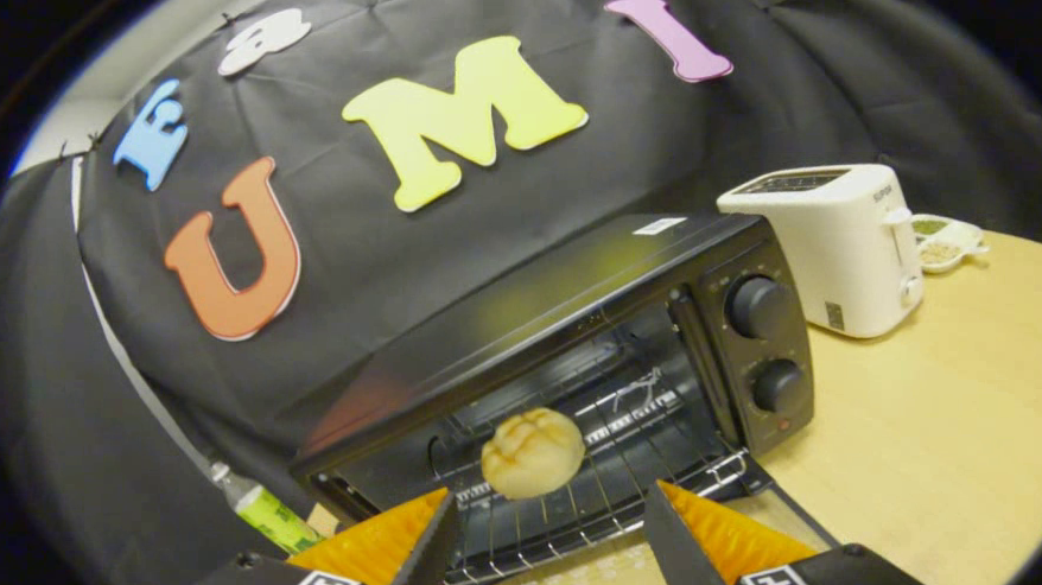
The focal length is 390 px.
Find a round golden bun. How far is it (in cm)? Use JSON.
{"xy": [532, 452], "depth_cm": 22.1}
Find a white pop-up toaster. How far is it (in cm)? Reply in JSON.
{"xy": [837, 243], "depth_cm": 23.6}
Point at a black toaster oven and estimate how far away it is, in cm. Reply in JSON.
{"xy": [611, 297], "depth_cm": 17.3}
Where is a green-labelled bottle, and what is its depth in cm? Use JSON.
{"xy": [267, 508], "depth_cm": 32.1}
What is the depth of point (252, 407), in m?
0.552
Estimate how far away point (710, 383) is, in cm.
20.4
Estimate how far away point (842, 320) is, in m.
0.283
